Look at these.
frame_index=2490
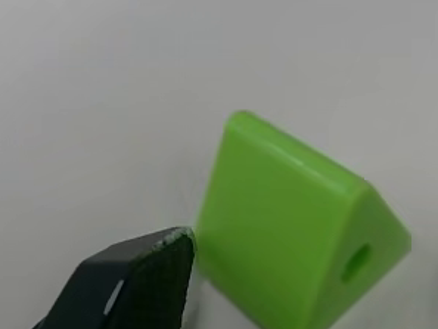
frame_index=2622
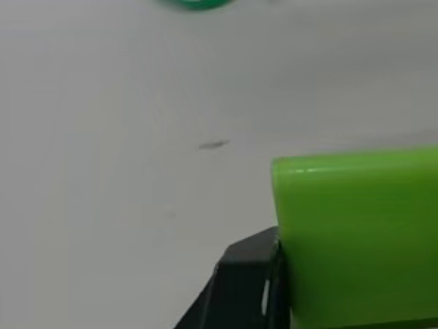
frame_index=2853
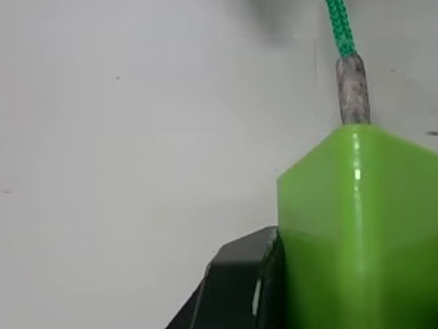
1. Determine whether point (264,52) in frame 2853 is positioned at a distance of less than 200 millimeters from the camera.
Yep.
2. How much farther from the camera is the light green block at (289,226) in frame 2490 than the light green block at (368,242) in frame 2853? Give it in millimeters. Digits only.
22
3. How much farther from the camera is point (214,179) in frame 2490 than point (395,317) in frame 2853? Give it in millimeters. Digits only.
34
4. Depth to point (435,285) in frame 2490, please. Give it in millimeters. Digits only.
113
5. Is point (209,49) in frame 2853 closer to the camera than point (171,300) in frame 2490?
Nope.
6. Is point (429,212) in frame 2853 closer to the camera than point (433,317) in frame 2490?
Yep.
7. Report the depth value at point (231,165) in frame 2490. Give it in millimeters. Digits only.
105
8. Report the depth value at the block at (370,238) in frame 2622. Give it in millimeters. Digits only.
85
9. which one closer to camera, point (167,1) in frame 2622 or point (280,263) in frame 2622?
point (280,263) in frame 2622
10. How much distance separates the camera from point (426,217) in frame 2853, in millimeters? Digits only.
82
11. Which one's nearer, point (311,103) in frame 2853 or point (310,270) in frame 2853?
point (310,270) in frame 2853
